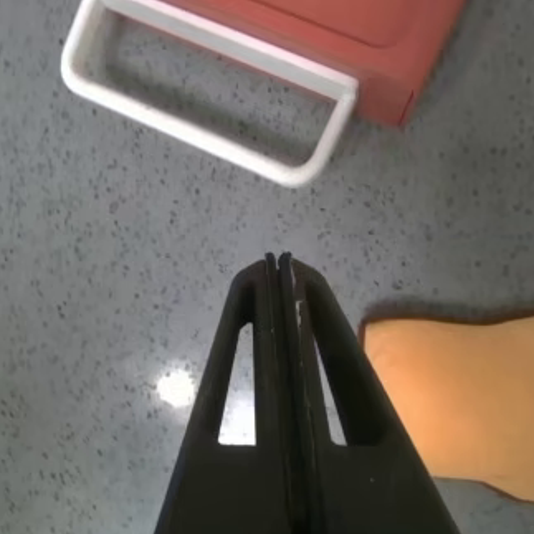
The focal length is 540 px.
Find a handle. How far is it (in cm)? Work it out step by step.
Position in the image: (202, 139)
Edges: (69, 29), (337, 139)
Span in pixels = sqrt((337 - 69)^2 + (139 - 29)^2) = 290 px
Real span ≈ 15.1 cm
Depth = focal length * real span / span in pixels = 540 * 15.1 / 290 = 28.1 cm
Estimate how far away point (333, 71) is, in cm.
23.8
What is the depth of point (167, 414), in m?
0.326
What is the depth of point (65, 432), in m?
0.341
